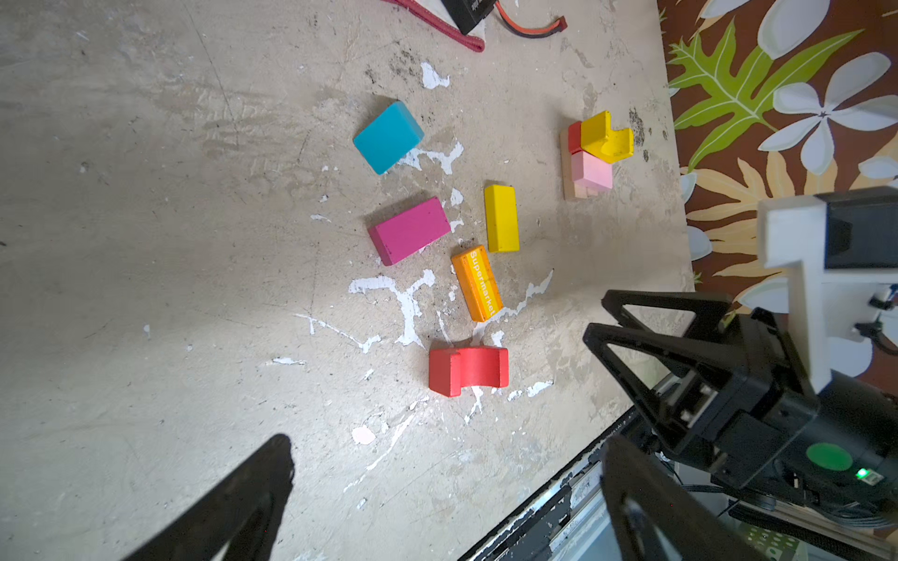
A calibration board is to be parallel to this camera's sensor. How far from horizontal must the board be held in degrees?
35

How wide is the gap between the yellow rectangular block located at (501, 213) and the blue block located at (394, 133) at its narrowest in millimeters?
82

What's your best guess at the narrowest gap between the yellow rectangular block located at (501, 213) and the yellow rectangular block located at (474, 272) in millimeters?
15

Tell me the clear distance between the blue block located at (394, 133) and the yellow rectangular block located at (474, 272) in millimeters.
84

